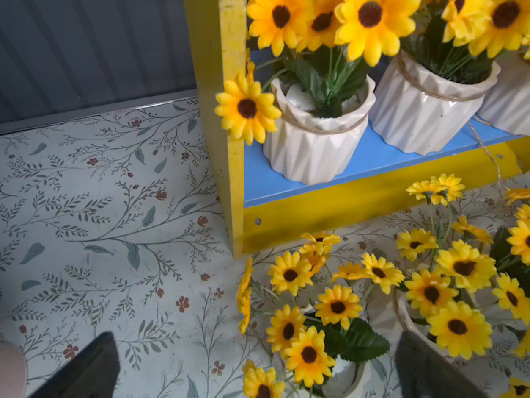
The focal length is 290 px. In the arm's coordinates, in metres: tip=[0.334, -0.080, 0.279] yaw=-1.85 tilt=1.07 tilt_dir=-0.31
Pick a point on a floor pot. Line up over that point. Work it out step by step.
Floor pot: at (343, 387)
Spot straight below the gripper: (246, 370)
Error right in the picture ≈ 0.089 m
Error up in the picture ≈ -0.010 m
Picture right, in the arm's axes = (cos(yaw), sin(yaw)) = (cos(-1.85), sin(-1.85)) = (-0.276, -0.961)
Picture up, in the arm's axes = (-sin(yaw), cos(yaw)) = (0.961, -0.276)
Move = error right × picture right + error up × picture up = 0.089 × (-0.276, -0.961) + (-0.010) × (0.961, -0.276) = (-0.034, -0.083) m
Target = tip + move = (0.334, -0.080) + (-0.034, -0.083) = (0.300, -0.163) m
Length of the move = √((-0.034)² + (-0.083)²) = 0.090 m
Lined up already (within 0.02 m)? 0.090 ≥ 0.02, so no
